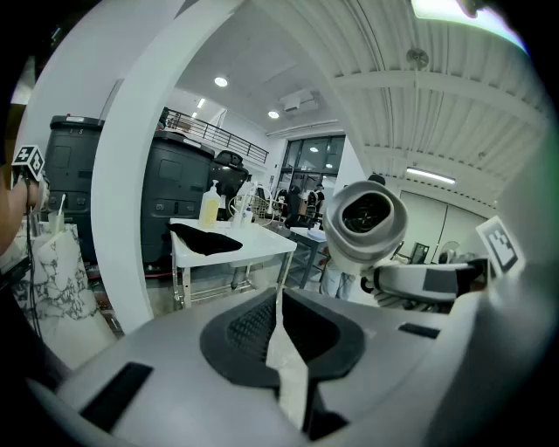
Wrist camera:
If you measured from the camera, would the spot at pixel column 384, row 159 or the spot at pixel column 285, row 171 be closer? Return JSON.
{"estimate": "spot at pixel column 384, row 159"}
Quick check: how far is the spot at pixel column 278, row 188 from the spot at pixel column 289, row 215 in centimeters? Return JSON.
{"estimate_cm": 508}
How far is the spot at pixel column 285, row 171 away from the spot at pixel column 384, row 159 in centimeters? Return JSON.
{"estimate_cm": 495}
